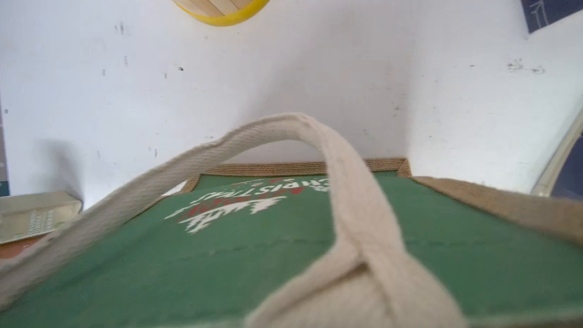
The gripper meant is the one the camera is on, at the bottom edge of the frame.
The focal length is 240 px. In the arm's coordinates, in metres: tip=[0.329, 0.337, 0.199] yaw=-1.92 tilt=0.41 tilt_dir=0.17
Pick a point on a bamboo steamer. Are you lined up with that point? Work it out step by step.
Bamboo steamer: pixel (220, 4)
Spot straight below the gripper: (361, 218)
Error right in the image ≈ -0.145 m
Error up in the image ≈ 0.212 m
Image right, in the arm's axes = (cos(yaw), sin(yaw)) = (cos(-1.92), sin(-1.92)) = (-0.342, -0.940)
Image up, in the arm's axes = (-sin(yaw), cos(yaw)) = (0.940, -0.342)
Move = error right * image right + error up * image up = -0.145 * (-0.342, -0.940) + 0.212 * (0.940, -0.342) = (0.249, 0.064) m
Goal = tip + move = (0.329, 0.337) + (0.249, 0.064) = (0.578, 0.401) m
Length of the move = sqrt(0.249^2 + 0.064^2) = 0.257 m
Lined up (within 0.02 m)? 0.257 >= 0.02, so no
